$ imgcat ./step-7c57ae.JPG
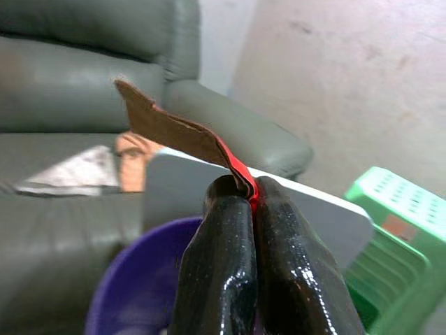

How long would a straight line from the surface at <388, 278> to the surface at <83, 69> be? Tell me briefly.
About 37.7 in apart.
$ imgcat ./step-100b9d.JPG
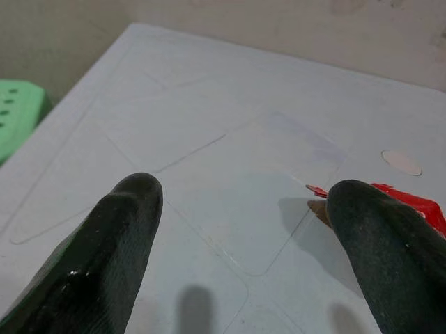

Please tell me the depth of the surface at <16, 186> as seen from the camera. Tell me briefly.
Close to 7.3 in.
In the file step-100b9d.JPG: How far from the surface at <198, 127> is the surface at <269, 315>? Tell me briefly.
They're about 7.7 in apart.
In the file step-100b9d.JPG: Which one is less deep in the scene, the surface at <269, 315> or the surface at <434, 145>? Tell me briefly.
Closer: the surface at <269, 315>
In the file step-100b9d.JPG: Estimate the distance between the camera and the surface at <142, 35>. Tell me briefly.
It's 21.5 in away.
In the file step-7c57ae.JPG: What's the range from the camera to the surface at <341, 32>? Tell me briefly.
Approximately 39.7 in.
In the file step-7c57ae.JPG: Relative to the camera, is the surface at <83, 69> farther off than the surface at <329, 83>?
No
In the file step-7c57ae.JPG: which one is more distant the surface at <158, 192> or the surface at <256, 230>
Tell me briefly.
I think the surface at <158, 192>.
